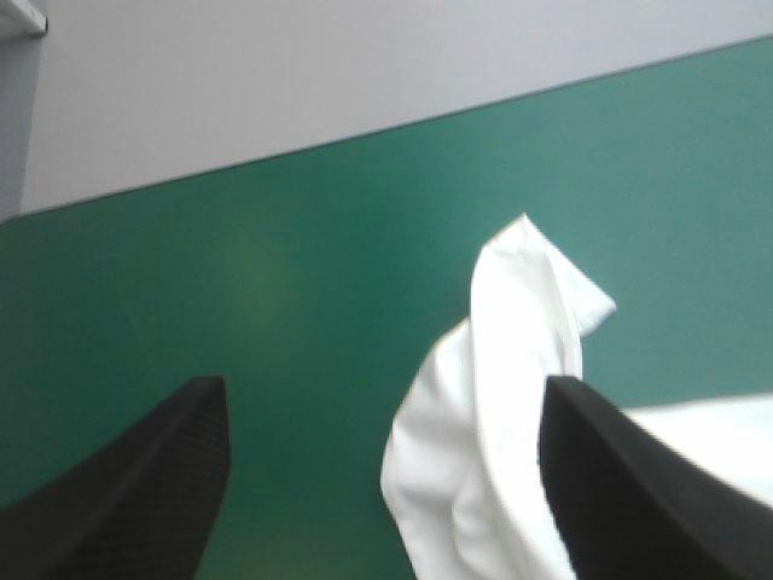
Follow the gripper's pointing line: does it get within 1.9 in of the T-shirt at (521, 340)?
(A) No
(B) Yes
(A)
What's the forward offset of the T-shirt at (521, 340) from the fingertips along the tool axis?
(A) 13.3 in
(B) 7.7 in
(B)
